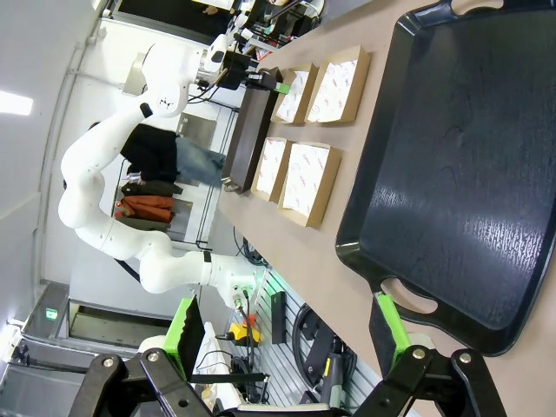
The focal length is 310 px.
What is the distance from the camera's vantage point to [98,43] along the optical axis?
3.157 m

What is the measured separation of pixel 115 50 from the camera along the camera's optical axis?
328.8cm

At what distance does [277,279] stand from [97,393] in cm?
88.9

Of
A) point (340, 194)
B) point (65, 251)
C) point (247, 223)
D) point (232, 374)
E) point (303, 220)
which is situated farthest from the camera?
point (65, 251)

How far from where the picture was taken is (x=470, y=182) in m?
0.288

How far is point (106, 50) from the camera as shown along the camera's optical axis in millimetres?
3235

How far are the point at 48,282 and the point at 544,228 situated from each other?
5.032 meters

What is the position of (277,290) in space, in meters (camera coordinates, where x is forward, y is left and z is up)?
(0.932, 0.003, -0.224)

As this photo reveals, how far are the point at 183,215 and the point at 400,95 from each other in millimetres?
4201

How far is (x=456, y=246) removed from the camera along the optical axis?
0.963ft

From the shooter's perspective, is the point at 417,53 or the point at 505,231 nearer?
the point at 505,231

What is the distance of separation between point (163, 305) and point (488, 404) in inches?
195.25

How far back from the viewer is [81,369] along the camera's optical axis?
530 millimetres

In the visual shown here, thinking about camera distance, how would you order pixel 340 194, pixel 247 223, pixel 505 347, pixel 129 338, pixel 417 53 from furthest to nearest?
pixel 129 338 → pixel 247 223 → pixel 340 194 → pixel 417 53 → pixel 505 347

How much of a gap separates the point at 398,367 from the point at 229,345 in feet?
3.745

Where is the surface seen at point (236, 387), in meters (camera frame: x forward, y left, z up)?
(0.941, 0.140, -0.573)

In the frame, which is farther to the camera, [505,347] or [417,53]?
[417,53]

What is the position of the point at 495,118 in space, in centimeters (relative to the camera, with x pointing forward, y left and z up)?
(26.6, -22.8, 10.3)

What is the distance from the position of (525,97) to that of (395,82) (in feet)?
0.670

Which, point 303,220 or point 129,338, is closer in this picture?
point 303,220

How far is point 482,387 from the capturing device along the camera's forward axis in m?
0.071

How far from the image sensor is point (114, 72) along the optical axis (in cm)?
337.0

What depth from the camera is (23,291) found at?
2904mm
